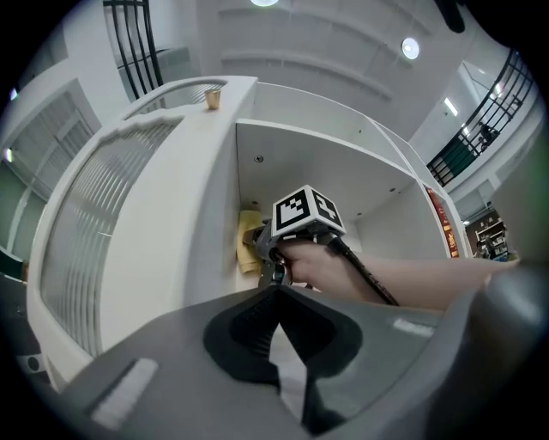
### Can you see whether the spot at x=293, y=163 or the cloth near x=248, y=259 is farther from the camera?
The cloth near x=248, y=259

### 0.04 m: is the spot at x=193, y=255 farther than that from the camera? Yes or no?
Yes

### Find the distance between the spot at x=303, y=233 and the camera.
~0.161 m

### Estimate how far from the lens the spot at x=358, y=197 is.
~0.283 m

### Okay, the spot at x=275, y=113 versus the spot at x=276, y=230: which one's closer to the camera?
The spot at x=276, y=230

